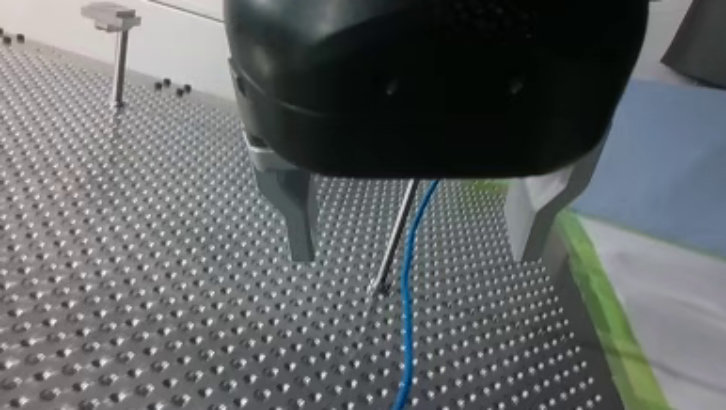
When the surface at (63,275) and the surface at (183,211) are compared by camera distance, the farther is the surface at (183,211).
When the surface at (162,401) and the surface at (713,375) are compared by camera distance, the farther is the surface at (713,375).
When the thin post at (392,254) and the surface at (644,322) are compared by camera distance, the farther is the surface at (644,322).
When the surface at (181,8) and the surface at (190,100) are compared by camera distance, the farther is the surface at (181,8).
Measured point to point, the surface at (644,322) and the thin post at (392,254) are two hundred eighty millimetres apart.
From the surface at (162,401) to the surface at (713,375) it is four hundred sixty-eight millimetres.
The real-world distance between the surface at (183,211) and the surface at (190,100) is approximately three hundred twenty-nine millimetres.
